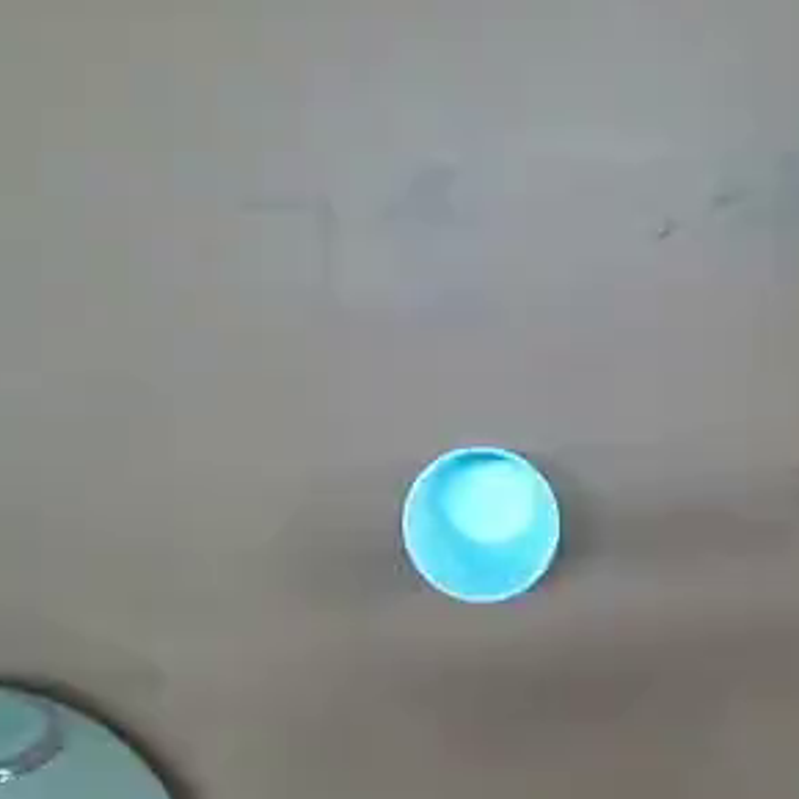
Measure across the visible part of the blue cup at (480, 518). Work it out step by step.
True span ~ 8.4 cm
Endpoints: (480, 447), (480, 602)
Span in the image = 602 - 447 = 155 px
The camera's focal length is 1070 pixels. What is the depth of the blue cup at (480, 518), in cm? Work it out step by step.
Depth = focal length * true span / span in the image = 1070 * 8.4 / 155 = 58.0 cm
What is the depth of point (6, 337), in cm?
58.8
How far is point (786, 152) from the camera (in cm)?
56.5
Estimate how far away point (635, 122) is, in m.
0.563
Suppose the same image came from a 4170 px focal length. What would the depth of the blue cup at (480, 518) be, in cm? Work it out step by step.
Depth = focal length * true span / span in the image = 4170 * 8.4 / 155 = 226.0 cm
